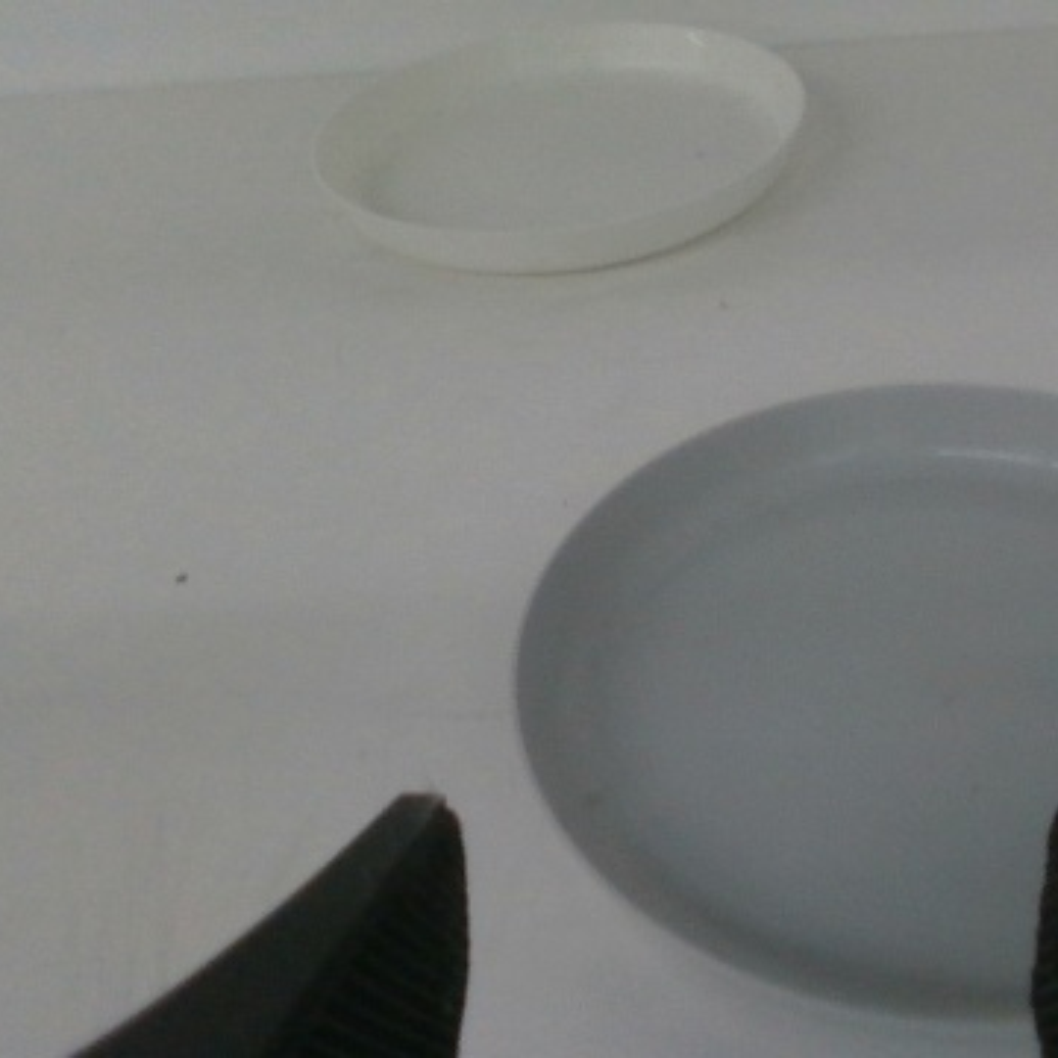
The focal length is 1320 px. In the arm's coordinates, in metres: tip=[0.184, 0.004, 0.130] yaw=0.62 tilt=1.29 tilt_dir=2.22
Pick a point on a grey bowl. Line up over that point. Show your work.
Grey bowl: at (965, 692)
Going straight down, the gripper lands: below the picture
Error right in the picture ~ 0.042 m
Error up in the picture ~ 0.137 m
Picture right, in the arm's axes = (cos(yaw), sin(yaw)) = (cos(0.62), sin(0.62)) = (0.814, 0.581)
Picture up, in the arm's axes = (-sin(yaw), cos(yaw)) = (-0.581, 0.814)
Move = error right * picture right + error up * picture up = 0.042 * (0.814, 0.581) + 0.137 * (-0.581, 0.814) = (-0.045, 0.136) m
Target = tip + move = (0.184, 0.004) + (-0.045, 0.136) = (0.139, 0.140) m
Length of the move = sqrt((-0.045)**2 + 0.136**2) = 0.143 m
Lined up before moving (within 0.02 m)? 0.143 >= 0.02, so no
